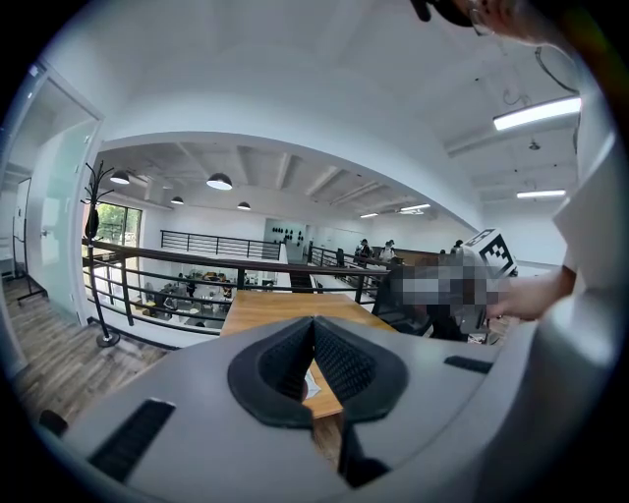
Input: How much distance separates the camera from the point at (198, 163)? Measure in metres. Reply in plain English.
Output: Roughly 3.60 meters.
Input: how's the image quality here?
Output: brightly lit but a bit soft, with fisheye distortion, dark corners and a pixelated patch
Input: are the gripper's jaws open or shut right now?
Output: they look mostly closed, with the tips meeting at the far end and a narrow gap nearer the camera.
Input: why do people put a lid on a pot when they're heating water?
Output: it keeps the heat and steam in so the water boils faster.
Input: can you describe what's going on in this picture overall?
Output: it's a fisheye view from an upper level of a bright, white-walled office, with a wooden table just beyond a gripper's dark jaws. past a dark railing there's a lower floor with desks and some people, and a coat rack stands by a glass door on the left. someone's arm reaches in on the right near a pixelated patch and a black-and-white marker.
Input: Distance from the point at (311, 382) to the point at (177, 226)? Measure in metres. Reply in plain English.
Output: ~7.83 meters
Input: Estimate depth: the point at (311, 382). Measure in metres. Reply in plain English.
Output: Depth: 0.39 meters.
